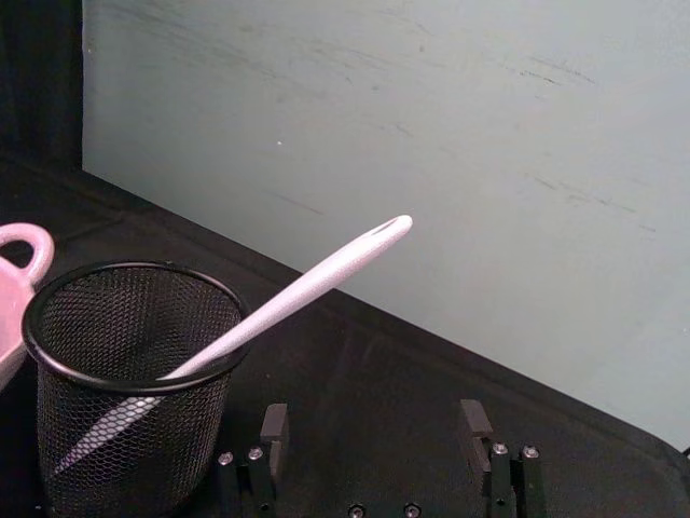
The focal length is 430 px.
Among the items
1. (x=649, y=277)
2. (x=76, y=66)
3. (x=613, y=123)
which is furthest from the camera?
(x=76, y=66)

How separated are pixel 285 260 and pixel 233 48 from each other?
383 mm

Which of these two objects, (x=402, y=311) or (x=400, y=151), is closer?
(x=400, y=151)

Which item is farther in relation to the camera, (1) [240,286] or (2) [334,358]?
(1) [240,286]

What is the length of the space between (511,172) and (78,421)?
63.2 centimetres

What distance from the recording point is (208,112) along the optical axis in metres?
0.76

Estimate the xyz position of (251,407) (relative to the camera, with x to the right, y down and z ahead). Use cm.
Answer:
(-6.4, 10.2, 29.3)

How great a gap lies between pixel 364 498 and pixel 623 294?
591 millimetres

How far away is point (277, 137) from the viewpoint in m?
0.74

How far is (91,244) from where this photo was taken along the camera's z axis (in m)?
0.39

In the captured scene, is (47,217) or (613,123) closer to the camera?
(47,217)

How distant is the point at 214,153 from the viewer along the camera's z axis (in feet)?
2.59

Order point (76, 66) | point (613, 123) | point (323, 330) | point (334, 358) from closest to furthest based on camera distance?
point (334, 358) → point (323, 330) → point (613, 123) → point (76, 66)

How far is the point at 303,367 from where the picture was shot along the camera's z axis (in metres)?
0.34

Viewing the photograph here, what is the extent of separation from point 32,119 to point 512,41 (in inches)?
33.34

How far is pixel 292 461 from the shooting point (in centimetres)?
26.7

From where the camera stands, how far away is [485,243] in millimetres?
698

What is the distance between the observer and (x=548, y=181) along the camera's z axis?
63.7 centimetres

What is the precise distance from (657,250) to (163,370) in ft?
2.25

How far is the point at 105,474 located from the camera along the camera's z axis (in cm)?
18.0

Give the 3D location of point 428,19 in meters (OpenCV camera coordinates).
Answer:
(0.121, -0.345, 0.607)

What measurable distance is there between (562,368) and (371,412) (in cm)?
55.8

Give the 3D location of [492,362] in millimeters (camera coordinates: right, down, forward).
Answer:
(146, 101, 418)
